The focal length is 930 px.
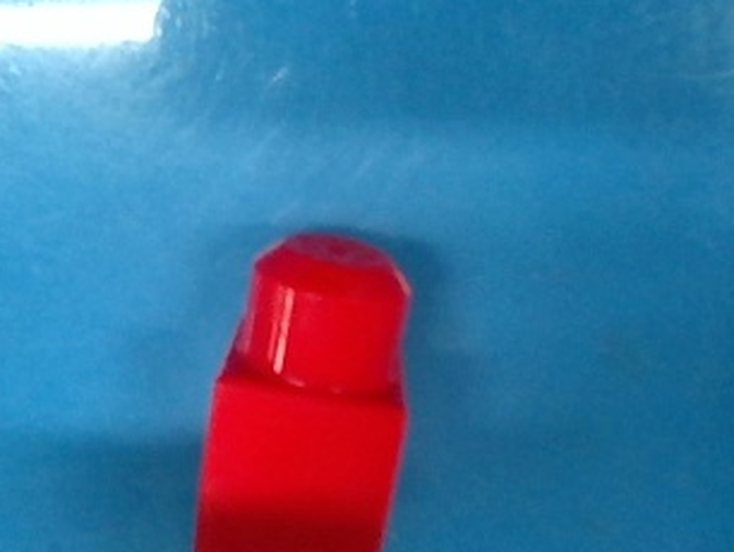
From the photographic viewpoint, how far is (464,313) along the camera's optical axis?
0.561 ft

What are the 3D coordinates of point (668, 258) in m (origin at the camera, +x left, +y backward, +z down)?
(-0.053, -0.168, -0.003)

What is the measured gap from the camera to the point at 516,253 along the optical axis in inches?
6.61

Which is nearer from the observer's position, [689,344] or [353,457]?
[353,457]

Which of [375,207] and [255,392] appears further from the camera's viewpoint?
[375,207]

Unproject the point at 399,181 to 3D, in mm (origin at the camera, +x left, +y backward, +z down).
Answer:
(-5, -164, -16)

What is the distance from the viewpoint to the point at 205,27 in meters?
0.156

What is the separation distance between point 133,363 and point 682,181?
104 mm

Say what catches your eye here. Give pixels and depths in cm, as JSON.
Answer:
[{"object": "red block", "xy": [305, 440], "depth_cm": 14.3}, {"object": "blue tray", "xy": [696, 205], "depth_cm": 16.6}]

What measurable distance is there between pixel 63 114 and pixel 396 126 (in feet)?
0.190

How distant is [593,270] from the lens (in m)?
0.169

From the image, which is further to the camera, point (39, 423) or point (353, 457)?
point (39, 423)

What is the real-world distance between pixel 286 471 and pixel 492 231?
0.056m

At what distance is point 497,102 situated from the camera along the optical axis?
0.527 feet

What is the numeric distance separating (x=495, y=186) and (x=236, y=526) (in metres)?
0.073

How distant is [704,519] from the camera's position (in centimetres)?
18.3

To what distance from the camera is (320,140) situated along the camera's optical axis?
0.531 feet

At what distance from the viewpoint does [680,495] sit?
18.1 cm
